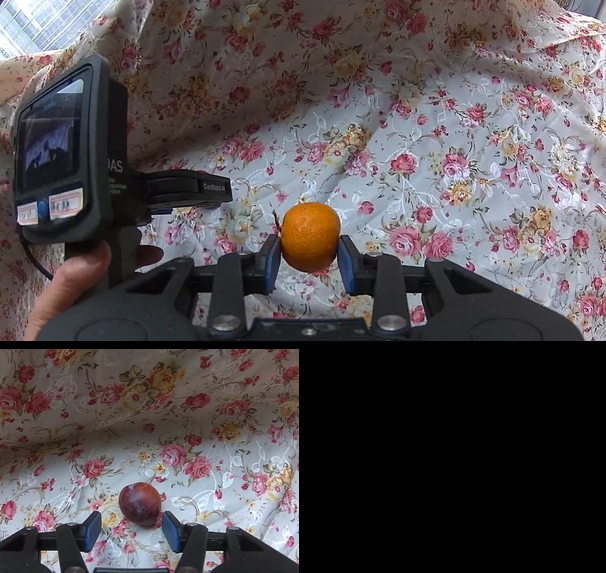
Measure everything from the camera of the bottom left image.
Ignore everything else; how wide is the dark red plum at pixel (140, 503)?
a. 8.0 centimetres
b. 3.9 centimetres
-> b.
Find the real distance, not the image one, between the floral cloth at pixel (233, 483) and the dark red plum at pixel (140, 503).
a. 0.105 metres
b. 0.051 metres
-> a.
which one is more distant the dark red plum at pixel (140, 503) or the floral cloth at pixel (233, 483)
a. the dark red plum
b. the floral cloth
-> b.
